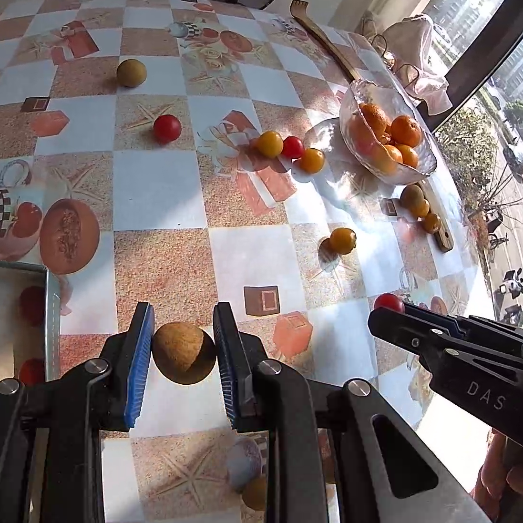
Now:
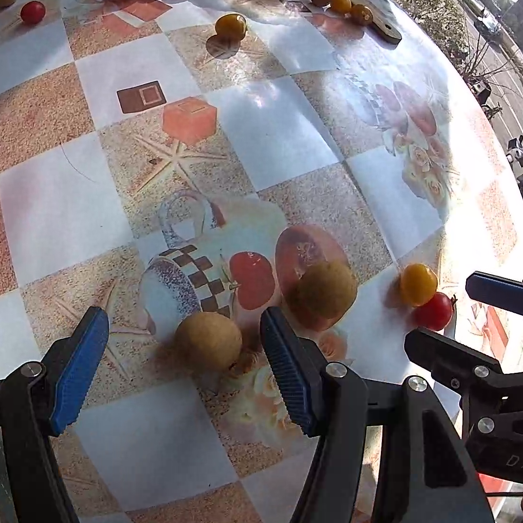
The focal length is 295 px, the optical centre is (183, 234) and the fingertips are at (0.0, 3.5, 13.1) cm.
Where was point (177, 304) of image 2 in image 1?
[249, 466]
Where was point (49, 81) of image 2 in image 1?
[181, 243]
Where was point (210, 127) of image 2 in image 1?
[304, 343]
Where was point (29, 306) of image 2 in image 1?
[137, 453]
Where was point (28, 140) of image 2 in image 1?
[157, 310]
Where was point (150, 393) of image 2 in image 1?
[211, 513]
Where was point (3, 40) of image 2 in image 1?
[126, 143]
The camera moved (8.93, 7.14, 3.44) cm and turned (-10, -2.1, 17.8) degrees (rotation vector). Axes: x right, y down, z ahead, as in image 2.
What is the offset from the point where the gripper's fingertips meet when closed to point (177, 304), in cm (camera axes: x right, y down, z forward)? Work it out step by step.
Match in image 1: (249, 466)
Lens distortion: too large to triangulate
Depth ~ 12.9 cm
Right of the camera = (x - centre x) * depth / focal length = (177 - 183) * 12.9 / 295 = -0.3 cm
Down from the camera = (y - centre y) * depth / focal length = (304 - 234) * 12.9 / 295 = 3.1 cm
Offset = (right, down, depth) - fingertips = (-0.3, 3.1, 12.9) - (0.0, 3.5, 13.1) = (-0.3, -0.4, -0.2) cm
If I closed now, would that point be between the fingertips? yes
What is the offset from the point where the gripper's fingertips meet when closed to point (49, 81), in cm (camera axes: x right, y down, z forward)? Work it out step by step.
Match in image 1: (181, 243)
Lens distortion: too large to triangulate
Depth ~ 15.8 cm
Right of the camera ~ -8.7 cm
Down from the camera ~ -10.0 cm
Offset = (right, down, depth) - fingertips = (-8.7, -10.0, 15.8) - (0.0, 3.5, 13.1) = (-8.7, -13.5, 2.7) cm
If I closed now, would that point be between the fingertips? no
